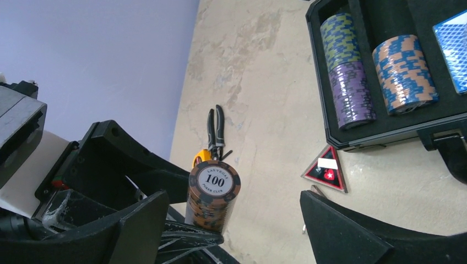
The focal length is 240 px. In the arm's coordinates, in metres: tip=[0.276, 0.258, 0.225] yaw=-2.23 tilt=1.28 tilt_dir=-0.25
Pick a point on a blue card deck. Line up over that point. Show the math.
Blue card deck: pixel (454, 49)
Where the gripper would land: (382, 203)
Error right in the image: about 0.103 m
Error up in the image: about 0.114 m
Image right, in the arm's axes = (cos(yaw), sin(yaw)) = (cos(-2.23), sin(-2.23)) = (-0.612, -0.790)
Image up, in the arm's axes = (-sin(yaw), cos(yaw)) = (0.790, -0.612)
Move = error right * image right + error up * image up = 0.103 * (-0.612, -0.790) + 0.114 * (0.790, -0.612) = (0.027, -0.151) m
Target = tip + move = (0.276, 0.258) + (0.027, -0.151) = (0.303, 0.107) m
Length of the move = sqrt(0.027^2 + (-0.151)^2) = 0.153 m
Lined up already (within 0.02 m)? 0.153 >= 0.02, so no
